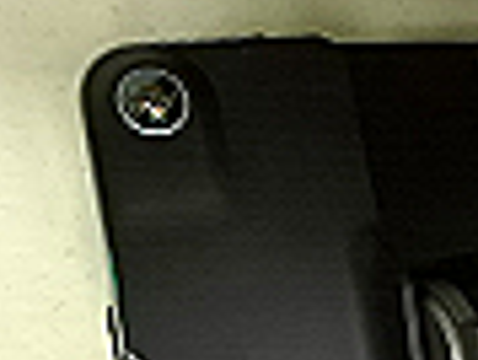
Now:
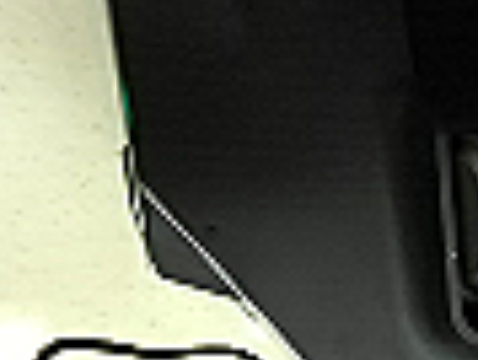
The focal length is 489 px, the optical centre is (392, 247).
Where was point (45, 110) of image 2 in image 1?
[19, 239]
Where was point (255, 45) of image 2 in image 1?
[232, 208]
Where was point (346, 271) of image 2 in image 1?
out of view
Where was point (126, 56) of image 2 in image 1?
[112, 229]
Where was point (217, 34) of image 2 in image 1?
[197, 202]
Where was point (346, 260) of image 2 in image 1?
out of view
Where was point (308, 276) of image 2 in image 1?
out of view
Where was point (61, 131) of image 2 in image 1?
[35, 258]
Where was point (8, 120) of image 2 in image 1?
out of view
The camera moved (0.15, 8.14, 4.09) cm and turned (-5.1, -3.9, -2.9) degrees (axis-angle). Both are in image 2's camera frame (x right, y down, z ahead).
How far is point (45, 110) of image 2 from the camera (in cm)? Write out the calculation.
In image 1: (19, 239)
Lens distortion: small
Corrected for the turn = (19, 239) rotated by (5.1, 3.9, 2.9) degrees = (69, 179)
Parallax in y = 179 - 110 = 69 px
Pixels from centre = 179 - 247 = -68 px
Depth = (focal length * move down - pixels from centre * move ahead) / parallax = (489 * 8.14 - (-68) * 4.09) / 69 = (3980.46 - (-278.12)) / 69 = 4258.58 / 69 = 61.7 cm
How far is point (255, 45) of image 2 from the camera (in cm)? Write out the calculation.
In image 1: (232, 208)
Lens distortion: small
Corrected for the turn = (232, 208) rotated by (5.1, 3.9, 2.9) degrees = (270, 158)
Parallax in y = 158 - 45 = 113 px
Pixels from centre = 158 - 247 = -89 px
Depth = (focal length * move down - pixels from centre * move ahead) / parallax = (489 * 8.14 - (-89) * 4.09) / 113 = (3980.46 - (-364.01)) / 113 = 4344.47 / 113 = 38.4 cm
